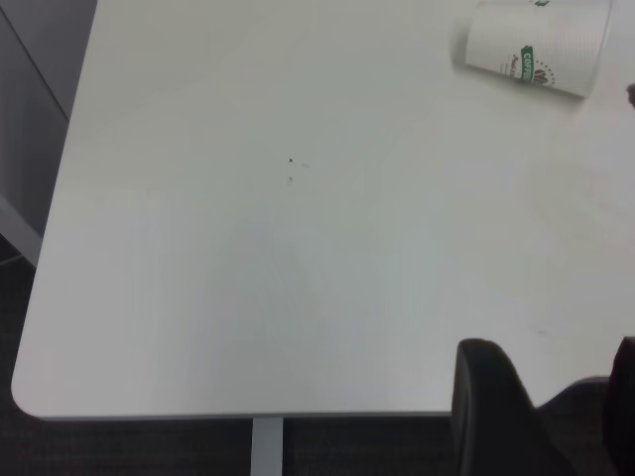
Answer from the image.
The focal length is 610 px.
Prompt: How far do you reckon pixel column 594, row 269 is from pixel column 580, row 154, in centimeters?
Response: 11.7 centimetres

Prompt: Pixel column 594, row 269 is it farther from camera than pixel column 227, row 63? (Y/N)
Response: N

Prompt: Need to know the nearer one: pixel column 224, row 452 or pixel column 580, row 154.
Response: pixel column 580, row 154

